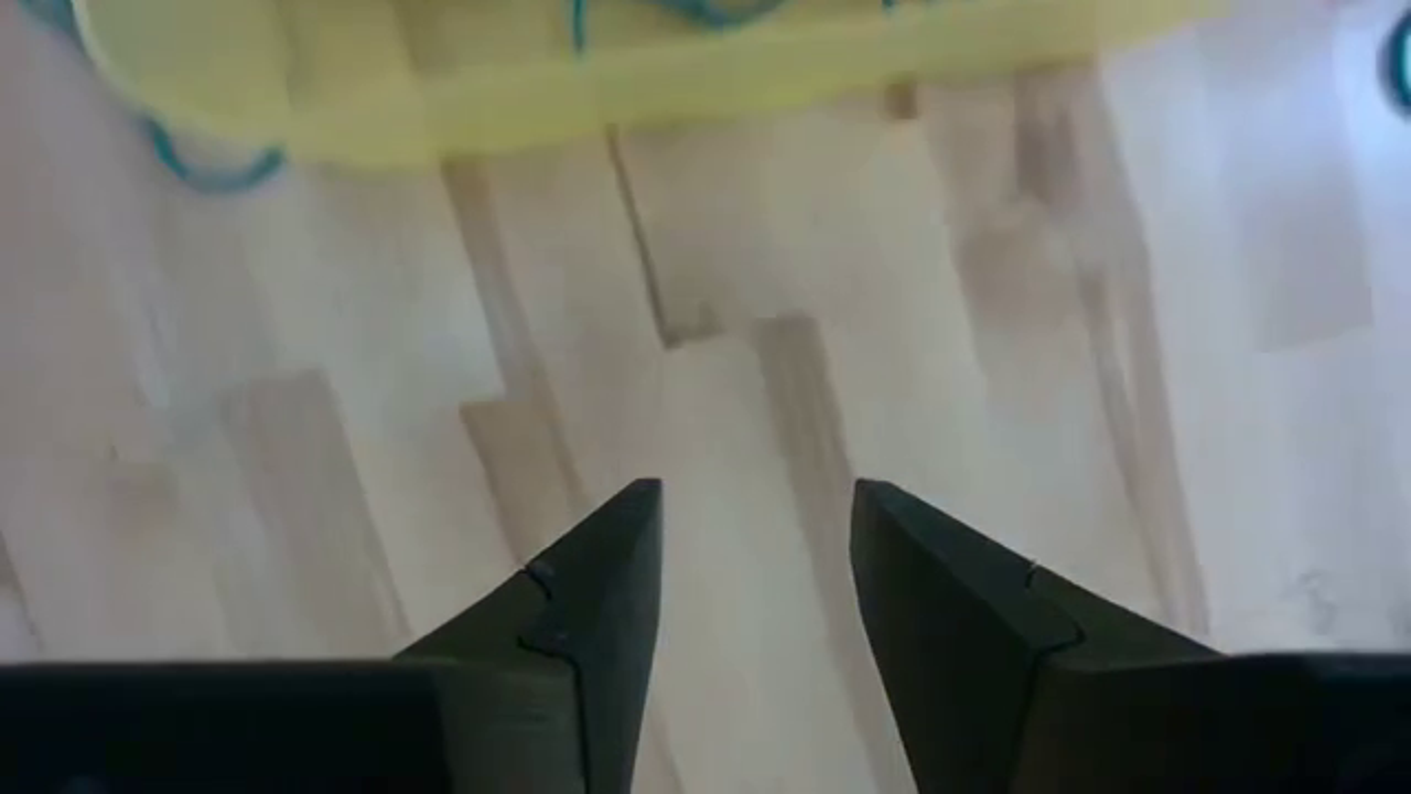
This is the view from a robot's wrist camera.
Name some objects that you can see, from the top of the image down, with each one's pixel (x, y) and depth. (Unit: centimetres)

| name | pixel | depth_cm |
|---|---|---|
| yellow plastic tray | [353, 82] | 18.1 |
| teal rubber band | [228, 184] | 18.0 |

